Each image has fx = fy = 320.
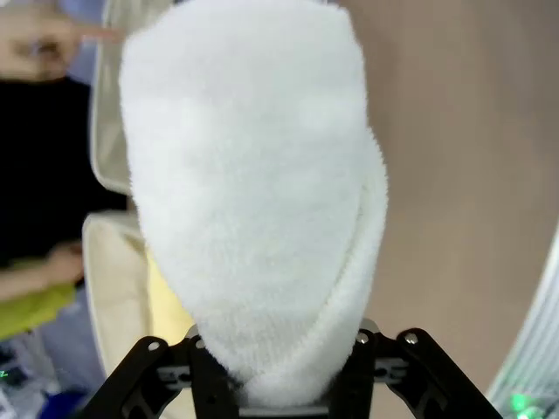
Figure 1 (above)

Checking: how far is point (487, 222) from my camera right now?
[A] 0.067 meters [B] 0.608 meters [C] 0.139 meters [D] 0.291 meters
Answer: D
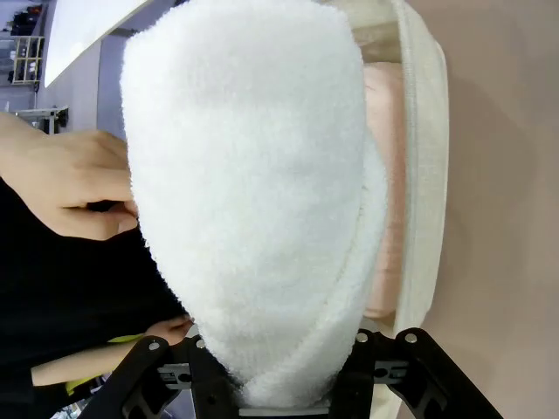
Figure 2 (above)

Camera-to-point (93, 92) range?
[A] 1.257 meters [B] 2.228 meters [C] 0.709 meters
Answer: B
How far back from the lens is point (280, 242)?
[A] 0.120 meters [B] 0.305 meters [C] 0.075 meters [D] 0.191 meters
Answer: C
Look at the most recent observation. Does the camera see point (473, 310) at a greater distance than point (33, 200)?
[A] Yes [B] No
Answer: A
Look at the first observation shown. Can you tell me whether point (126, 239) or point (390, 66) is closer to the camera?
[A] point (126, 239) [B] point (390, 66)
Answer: B
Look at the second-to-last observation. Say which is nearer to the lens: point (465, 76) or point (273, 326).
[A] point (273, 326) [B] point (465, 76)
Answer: A
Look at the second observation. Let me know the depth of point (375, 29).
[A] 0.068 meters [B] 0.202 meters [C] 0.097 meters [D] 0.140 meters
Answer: B
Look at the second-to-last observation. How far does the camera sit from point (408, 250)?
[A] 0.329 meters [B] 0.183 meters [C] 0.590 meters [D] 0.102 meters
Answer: A
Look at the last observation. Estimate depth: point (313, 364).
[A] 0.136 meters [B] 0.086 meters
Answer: B
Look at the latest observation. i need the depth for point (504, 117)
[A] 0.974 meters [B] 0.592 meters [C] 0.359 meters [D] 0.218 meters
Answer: D
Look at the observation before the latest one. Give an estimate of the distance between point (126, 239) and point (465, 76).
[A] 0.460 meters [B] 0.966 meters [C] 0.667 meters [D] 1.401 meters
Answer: A
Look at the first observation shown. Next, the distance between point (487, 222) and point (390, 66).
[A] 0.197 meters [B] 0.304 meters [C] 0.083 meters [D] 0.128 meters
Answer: A
